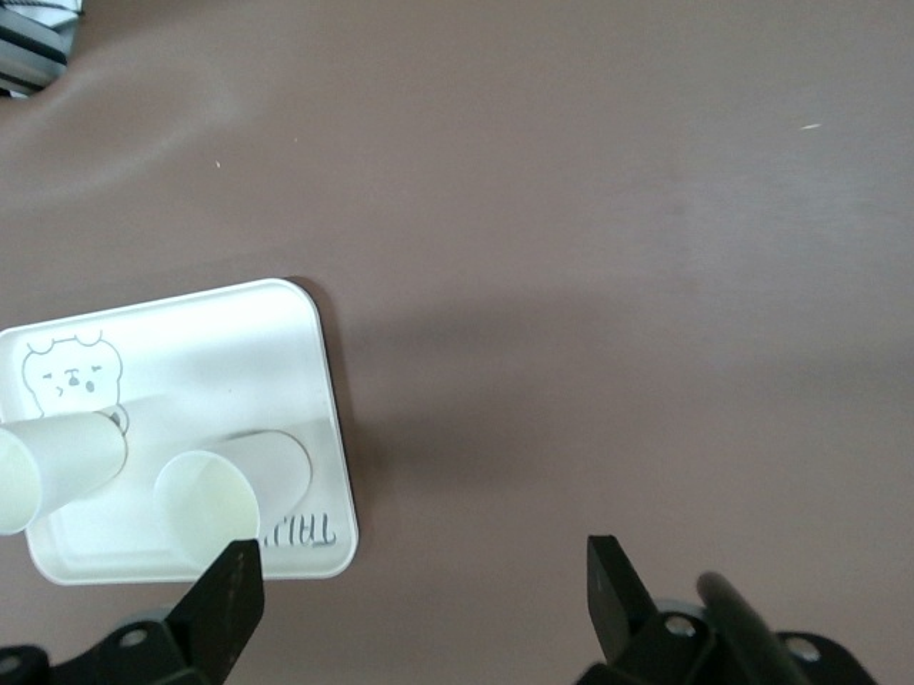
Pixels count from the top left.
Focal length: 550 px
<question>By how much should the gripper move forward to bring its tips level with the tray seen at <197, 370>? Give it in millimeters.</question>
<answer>261 millimeters</answer>
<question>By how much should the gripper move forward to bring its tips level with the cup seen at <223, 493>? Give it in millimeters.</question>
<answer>193 millimeters</answer>
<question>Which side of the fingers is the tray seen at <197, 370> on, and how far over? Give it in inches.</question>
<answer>Left by 7.4 inches</answer>
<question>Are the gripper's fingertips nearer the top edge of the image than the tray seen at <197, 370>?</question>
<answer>No</answer>
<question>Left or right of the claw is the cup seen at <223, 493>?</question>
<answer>Left</answer>
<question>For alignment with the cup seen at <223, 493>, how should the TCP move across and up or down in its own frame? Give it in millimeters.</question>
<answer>Left by 143 millimeters, then down by 60 millimeters</answer>
